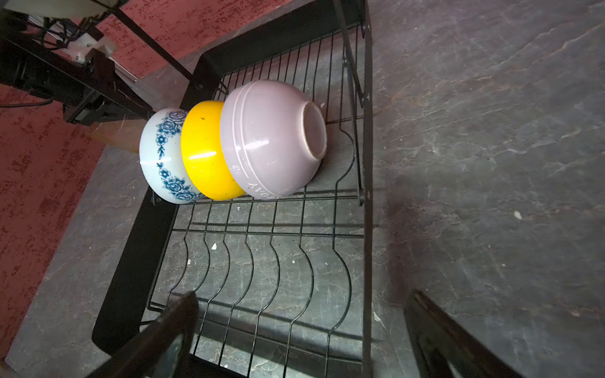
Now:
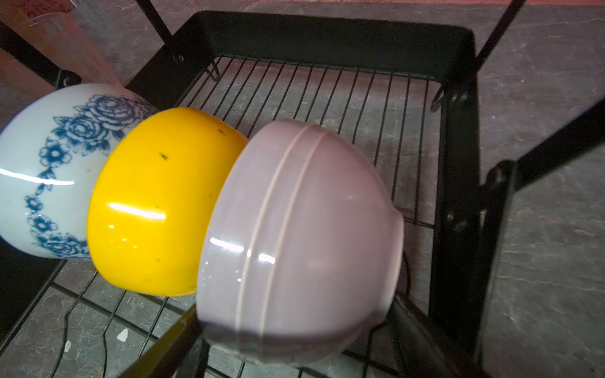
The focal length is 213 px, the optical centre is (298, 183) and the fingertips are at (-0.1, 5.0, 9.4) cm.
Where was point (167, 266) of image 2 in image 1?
[228, 181]
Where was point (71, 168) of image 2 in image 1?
[169, 143]
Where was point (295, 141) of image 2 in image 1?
[241, 90]
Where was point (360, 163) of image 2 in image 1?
[276, 87]
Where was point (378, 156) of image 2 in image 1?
[336, 93]
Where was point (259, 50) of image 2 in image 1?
[245, 60]
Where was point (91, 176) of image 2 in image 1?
[177, 145]
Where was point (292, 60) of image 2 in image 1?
[267, 56]
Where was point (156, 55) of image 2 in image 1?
[187, 90]
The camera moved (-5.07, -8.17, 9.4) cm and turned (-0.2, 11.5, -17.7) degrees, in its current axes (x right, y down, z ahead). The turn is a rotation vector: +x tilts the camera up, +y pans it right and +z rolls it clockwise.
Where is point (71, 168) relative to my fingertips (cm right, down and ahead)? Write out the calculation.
Same point in image 1: (169, 143)
Lens distortion: small
With the camera's turn undone = (169, 143) rotated by (0.2, -11.5, 17.7) degrees = (125, 86)
Shift in y = 86 − 168 = -82 px
Pixels from centre = 86 − 183 = -97 px
Depth = (focal length × move down − pixels from centre × move ahead) / shift = (213 × (-8.17) − (-97) × 9.4) / (-82) = (-1740.21 − (-911.8)) / (-82) = -828.41 / (-82) = 10.1 cm
Right of the camera = (x − centre x) × depth / focal length = (71 − 298) × 10.1 / 213 = -10.8 cm
Down from the camera = (y − centre y) × depth / focal length = (168 − 183) × 10.1 / 213 = -0.7 cm
From the fingertips = (right, down, depth) − fingertips = (-10.8, -0.7, 10.1) − (-0.1, 5.0, 9.4) = (-10.7, -5.7, 0.7) cm
If I closed now, would that point be between the fingertips? no
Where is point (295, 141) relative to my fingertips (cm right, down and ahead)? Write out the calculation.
Same point in image 1: (241, 90)
Lens distortion: small, but non-square pixels can throw off triangulation
Depth ≈ 8.3 cm
Right of the camera = (x − centre x) × depth / focal length = (295 − 298) × 8.3 / 213 = -0.1 cm
Down from the camera = (y − centre y) × depth / focal length = (141 − 183) × 8.3 / 213 = -1.6 cm
From the fingertips = (right, down, depth) − fingertips = (-0.1, -1.6, 8.3) − (-0.1, 5.0, 9.4) = (0.0, -6.6, -1.1) cm
If I closed now, would that point be between the fingertips? no
